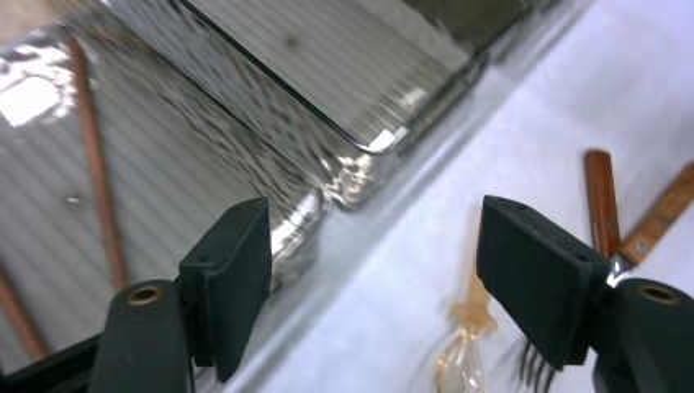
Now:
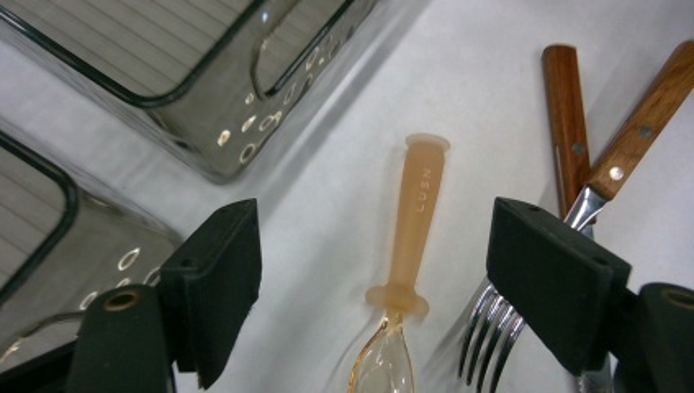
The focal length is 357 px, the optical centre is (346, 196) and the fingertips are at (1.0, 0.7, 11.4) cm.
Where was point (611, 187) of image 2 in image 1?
[636, 256]
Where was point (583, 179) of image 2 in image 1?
[615, 248]
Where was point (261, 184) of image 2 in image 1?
[375, 216]
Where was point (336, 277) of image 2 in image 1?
[427, 294]
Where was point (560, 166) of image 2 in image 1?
[597, 236]
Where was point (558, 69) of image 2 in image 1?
[597, 167]
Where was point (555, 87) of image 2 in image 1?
[594, 179]
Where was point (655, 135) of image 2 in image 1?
[669, 224]
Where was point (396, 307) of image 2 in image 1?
[473, 320]
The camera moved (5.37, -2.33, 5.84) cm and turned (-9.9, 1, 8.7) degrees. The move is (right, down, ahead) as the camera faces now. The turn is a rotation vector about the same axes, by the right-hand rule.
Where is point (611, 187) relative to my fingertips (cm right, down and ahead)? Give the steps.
Match in image 1: (636, 256)
Lens distortion: small
Corrected for the turn = (636, 256) rotated by (9.9, -1, -8.7) degrees = (626, 150)
Parallax in y = 150 - 187 = -37 px
Pixels from centre = 150 - 196 = -46 px
Depth = (focal length · move down - pixels from centre · move ahead) / parallax = (357 · (-2.33) - (-46) · 5.84) / (-37) = (-831.81 - (-268.64)) / (-37) = -563.17 / (-37) = 15.2 cm
Right of the camera = (x - centre x) · depth / focal length = (611 - 346) · 15.2 / 357 = 11.3 cm
Down from the camera = (y - centre y) · depth / focal length = (187 - 196) · 15.2 / 357 = -0.4 cm
Offset = (right, down, depth) - fingertips = (11.3, -0.4, 15.2) - (1.0, 0.7, 11.4) = (10.3, -1.1, 3.8) cm
Is that point where the fingertips would close? no
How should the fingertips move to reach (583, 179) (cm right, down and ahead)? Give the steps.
Match in image 1: (615, 248)
Lens distortion: small
Corrected for the turn = (615, 248) rotated by (9.9, -1, -8.7) degrees = (605, 146)
Parallax in y = 146 - 179 = -33 px
Pixels from centre = 146 - 196 = -50 px
Depth = (focal length · move down - pixels from centre · move ahead) / parallax = (357 · (-2.33) - (-50) · 5.84) / (-33) = (-831.81 - (-292)) / (-33) = -539.81 / (-33) = 16.4 cm
Right of the camera = (x - centre x) · depth / focal length = (583 - 346) · 16.4 / 357 = 10.9 cm
Down from the camera = (y - centre y) · depth / focal length = (179 - 196) · 16.4 / 357 = -0.8 cm
Offset = (right, down, depth) - fingertips = (10.9, -0.8, 16.4) - (1.0, 0.7, 11.4) = (9.9, -1.5, 5.0) cm
Is that point where the fingertips would close? no
